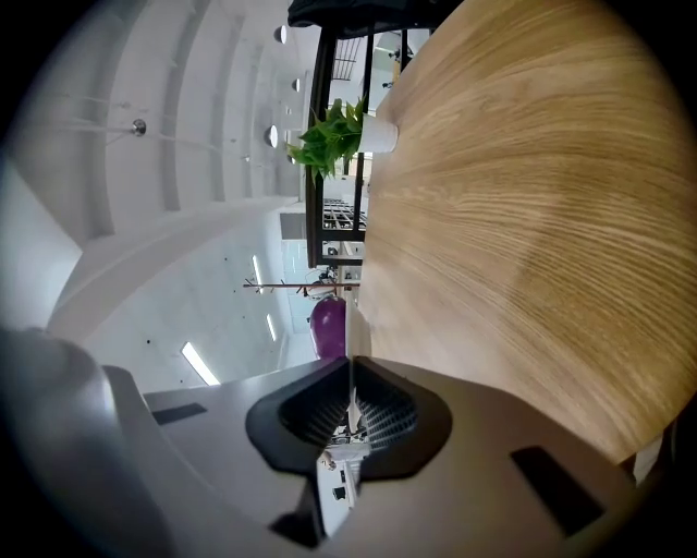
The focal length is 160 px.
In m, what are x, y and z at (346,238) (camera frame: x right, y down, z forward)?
(-0.021, -0.196, 0.810)

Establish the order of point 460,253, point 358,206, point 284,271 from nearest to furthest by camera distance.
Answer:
point 460,253
point 358,206
point 284,271

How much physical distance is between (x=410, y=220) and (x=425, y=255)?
95mm

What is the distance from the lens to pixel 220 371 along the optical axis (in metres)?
3.160

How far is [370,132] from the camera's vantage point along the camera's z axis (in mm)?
317

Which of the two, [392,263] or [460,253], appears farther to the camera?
[392,263]

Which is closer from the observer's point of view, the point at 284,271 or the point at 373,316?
the point at 373,316

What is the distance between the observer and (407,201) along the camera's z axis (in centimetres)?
32.9

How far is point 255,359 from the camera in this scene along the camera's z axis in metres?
5.156

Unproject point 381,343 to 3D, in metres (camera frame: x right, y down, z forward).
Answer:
(0.096, 0.208, 0.490)

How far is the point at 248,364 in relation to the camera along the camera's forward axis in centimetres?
467.5

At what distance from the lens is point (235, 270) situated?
437.0 cm

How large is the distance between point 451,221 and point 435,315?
0.147 m

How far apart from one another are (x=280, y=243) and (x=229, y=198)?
6.852 feet

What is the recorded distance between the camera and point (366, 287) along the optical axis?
687mm

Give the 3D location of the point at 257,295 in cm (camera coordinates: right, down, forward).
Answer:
(-354.2, 70.7, 573.4)

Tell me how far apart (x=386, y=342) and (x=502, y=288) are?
0.374m

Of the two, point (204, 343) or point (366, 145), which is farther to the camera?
point (204, 343)

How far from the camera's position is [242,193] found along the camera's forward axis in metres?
3.975

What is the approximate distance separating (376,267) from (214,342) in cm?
451.0

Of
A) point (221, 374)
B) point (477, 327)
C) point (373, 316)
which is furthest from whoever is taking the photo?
point (221, 374)

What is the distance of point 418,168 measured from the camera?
0.901ft

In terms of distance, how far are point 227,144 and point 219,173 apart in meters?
0.848
